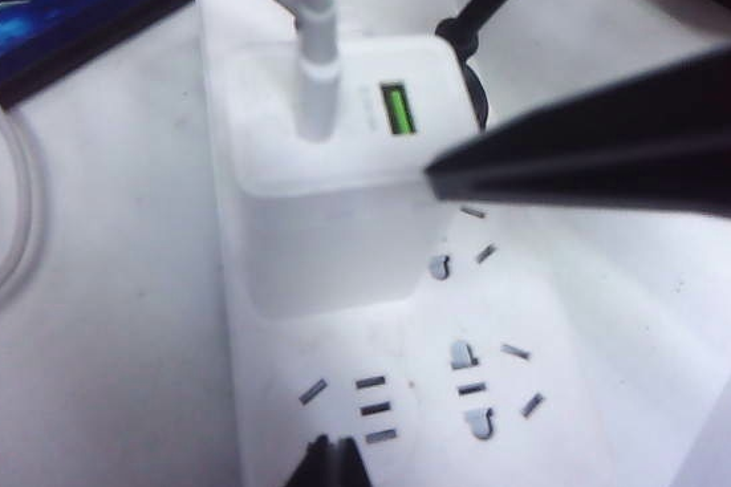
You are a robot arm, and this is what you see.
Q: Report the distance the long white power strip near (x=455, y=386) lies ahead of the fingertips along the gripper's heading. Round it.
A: Roughly 0.05 m ahead of the tips.
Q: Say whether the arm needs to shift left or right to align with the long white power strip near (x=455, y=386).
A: right
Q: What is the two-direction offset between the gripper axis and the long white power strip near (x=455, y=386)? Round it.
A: The gripper should go 0.02 m to the right and 0.04 m down.
